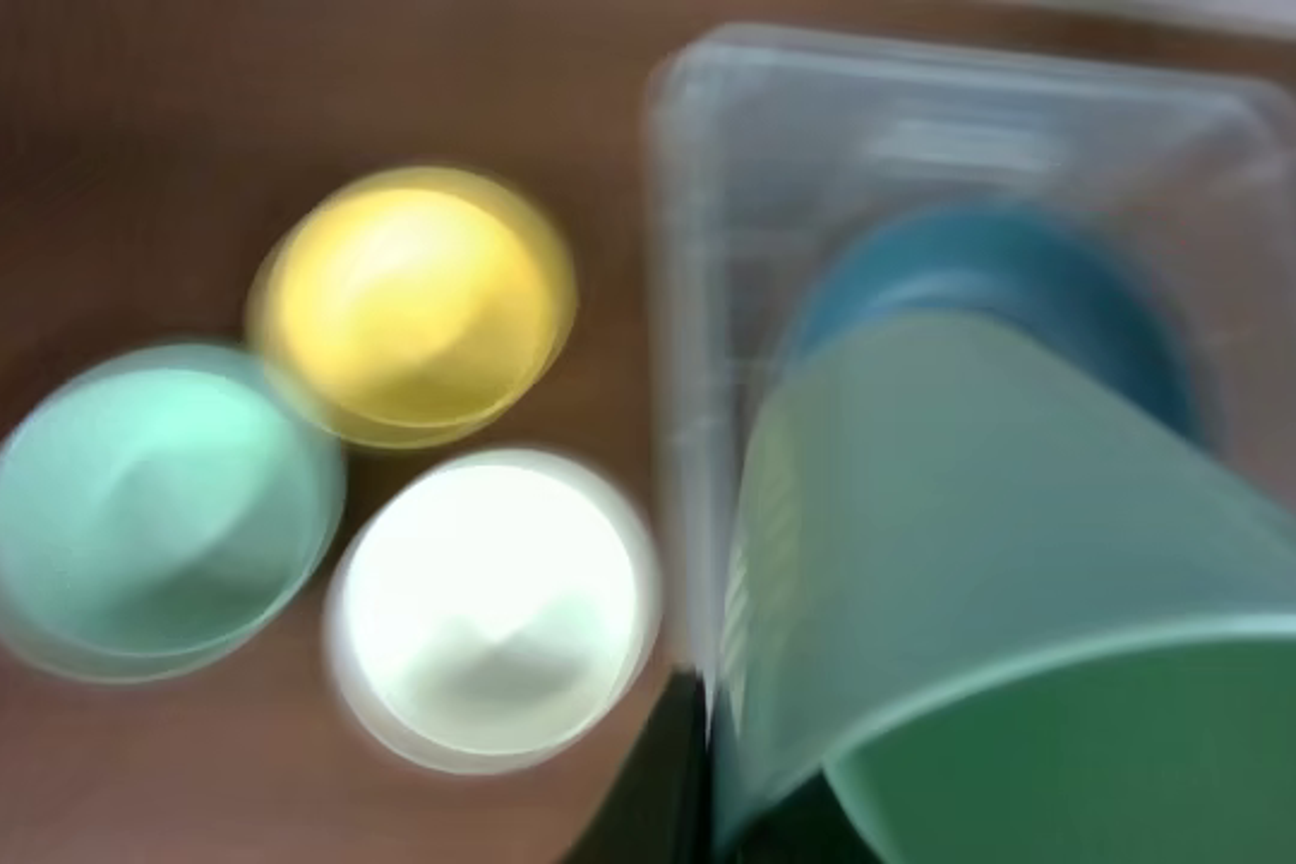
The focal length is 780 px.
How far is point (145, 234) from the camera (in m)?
0.365
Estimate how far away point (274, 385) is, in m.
0.344
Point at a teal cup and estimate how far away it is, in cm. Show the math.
Position in the image: (157, 493)
Endpoints: (10, 648), (273, 400)
Size in pixels = √((273 − 10)² + (648 − 400)²) = 361 px
Physical size ≈ 14.4 cm
Distance = focal length × physical size ÷ size in pixels = 780 × 14.4 ÷ 361 = 31.1 cm
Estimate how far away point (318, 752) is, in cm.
32.6
